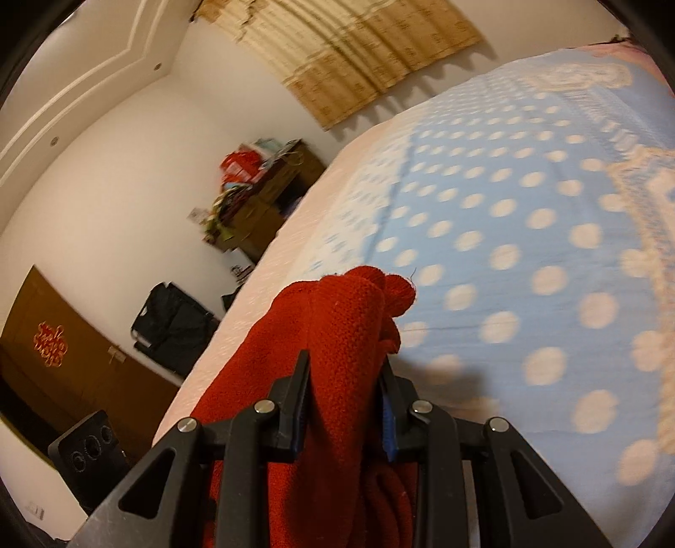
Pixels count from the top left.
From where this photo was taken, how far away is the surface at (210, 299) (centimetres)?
That's 206.3 centimetres.
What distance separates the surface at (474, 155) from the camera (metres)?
It's 0.345 metres away.
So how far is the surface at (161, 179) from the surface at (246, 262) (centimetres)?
Somewhere around 118.7 centimetres.
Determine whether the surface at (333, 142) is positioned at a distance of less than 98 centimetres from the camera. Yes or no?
no
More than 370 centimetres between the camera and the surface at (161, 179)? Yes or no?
no
